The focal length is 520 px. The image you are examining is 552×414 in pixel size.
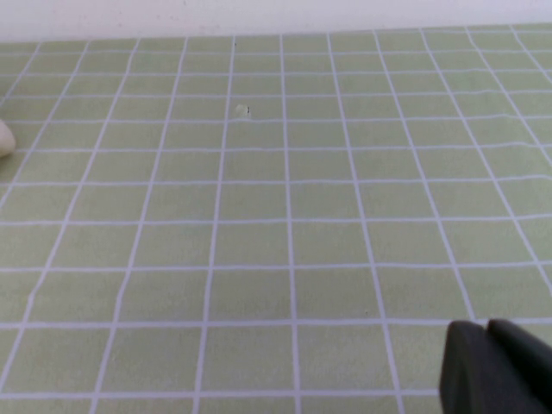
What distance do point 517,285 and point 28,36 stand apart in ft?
2.071

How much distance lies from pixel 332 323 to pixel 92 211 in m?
0.216

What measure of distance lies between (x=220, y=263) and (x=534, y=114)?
0.370m

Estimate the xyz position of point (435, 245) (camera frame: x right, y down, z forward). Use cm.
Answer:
(12.3, 2.1, 40.1)

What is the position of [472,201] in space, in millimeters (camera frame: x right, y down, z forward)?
(165, -14, 440)

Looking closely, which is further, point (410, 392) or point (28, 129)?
point (28, 129)

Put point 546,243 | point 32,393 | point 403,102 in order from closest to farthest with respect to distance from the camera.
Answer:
1. point 32,393
2. point 546,243
3. point 403,102

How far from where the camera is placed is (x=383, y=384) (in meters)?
0.316

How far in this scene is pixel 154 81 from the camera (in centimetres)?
58.5

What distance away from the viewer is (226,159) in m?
0.482

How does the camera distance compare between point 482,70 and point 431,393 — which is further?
point 482,70

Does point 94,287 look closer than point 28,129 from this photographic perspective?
Yes

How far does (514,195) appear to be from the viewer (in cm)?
44.6

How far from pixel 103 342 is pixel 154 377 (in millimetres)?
44

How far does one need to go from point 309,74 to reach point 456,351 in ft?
1.735

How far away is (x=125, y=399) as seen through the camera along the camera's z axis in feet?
1.014

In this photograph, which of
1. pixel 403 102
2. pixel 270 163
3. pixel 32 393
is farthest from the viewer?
pixel 403 102

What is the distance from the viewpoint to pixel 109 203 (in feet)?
1.427

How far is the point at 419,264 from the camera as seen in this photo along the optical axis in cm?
38.7

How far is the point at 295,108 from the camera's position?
1.795 ft

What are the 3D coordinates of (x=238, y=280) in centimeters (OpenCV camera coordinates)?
(-2.6, 4.5, 37.5)

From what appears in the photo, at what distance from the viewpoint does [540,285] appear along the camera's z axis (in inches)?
14.69

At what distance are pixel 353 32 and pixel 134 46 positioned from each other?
0.279 meters
